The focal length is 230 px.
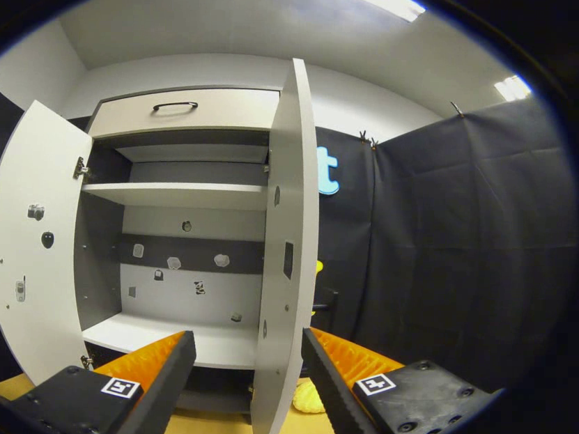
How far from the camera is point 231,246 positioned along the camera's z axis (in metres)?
0.691

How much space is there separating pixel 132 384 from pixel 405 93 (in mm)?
2454

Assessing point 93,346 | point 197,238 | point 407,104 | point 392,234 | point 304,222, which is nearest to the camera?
point 304,222

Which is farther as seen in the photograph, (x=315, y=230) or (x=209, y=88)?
(x=209, y=88)

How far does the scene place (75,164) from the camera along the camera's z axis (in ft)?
1.016

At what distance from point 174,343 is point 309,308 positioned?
4.59 inches

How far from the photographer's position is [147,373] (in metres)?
0.065

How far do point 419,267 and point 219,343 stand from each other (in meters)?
0.862

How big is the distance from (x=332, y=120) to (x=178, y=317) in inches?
53.34

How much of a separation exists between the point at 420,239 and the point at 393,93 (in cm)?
157.0

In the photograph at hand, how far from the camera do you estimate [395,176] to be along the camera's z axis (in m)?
1.071

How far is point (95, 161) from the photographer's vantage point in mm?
389

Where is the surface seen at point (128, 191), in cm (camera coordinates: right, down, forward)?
(-35.5, -7.2, 40.4)

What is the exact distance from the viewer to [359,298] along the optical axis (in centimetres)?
105.4

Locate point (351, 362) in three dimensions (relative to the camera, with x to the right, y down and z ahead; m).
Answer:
(0.037, 0.082, 0.089)

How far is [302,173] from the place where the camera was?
202 millimetres

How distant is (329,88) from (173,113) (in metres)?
1.330

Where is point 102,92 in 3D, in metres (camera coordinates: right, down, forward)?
(-1.173, -1.025, 0.877)

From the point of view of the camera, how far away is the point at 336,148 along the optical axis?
113.1 centimetres

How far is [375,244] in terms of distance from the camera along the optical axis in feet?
3.607

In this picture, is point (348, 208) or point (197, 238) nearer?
point (197, 238)

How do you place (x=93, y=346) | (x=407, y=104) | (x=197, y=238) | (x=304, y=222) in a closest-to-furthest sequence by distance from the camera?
(x=304, y=222) < (x=93, y=346) < (x=197, y=238) < (x=407, y=104)
